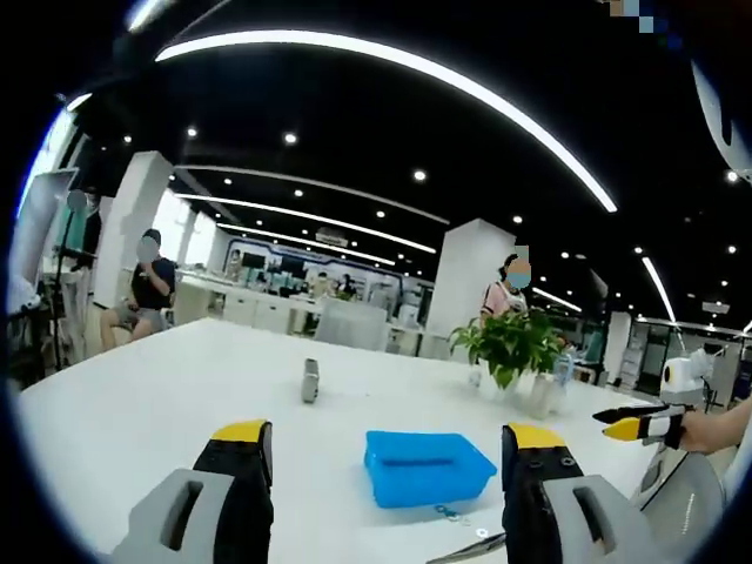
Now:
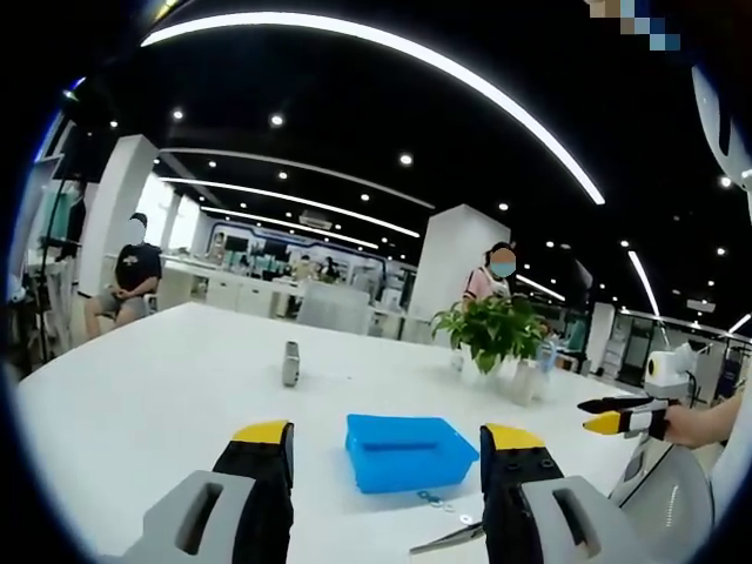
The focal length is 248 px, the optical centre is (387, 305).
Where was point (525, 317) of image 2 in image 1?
[542, 331]
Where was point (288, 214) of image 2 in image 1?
[304, 231]
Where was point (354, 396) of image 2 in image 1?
[373, 413]
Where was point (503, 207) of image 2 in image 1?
[517, 220]
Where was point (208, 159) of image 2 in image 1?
[223, 176]
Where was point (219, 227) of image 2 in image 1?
[235, 244]
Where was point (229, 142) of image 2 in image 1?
[244, 160]
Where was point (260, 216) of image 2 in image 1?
[276, 233]
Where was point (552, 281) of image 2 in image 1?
[569, 292]
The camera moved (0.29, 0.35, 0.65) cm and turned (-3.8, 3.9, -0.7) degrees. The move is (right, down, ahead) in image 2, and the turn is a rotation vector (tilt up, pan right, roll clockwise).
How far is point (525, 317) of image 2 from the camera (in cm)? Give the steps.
Same point in image 1: (542, 331)
Lens distortion: too large to triangulate
Depth by eye ≈ 71.5 cm
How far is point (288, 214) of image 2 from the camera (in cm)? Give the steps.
Same point in image 1: (304, 231)
Lens distortion: too large to triangulate
Depth by eye ≈ 503.0 cm
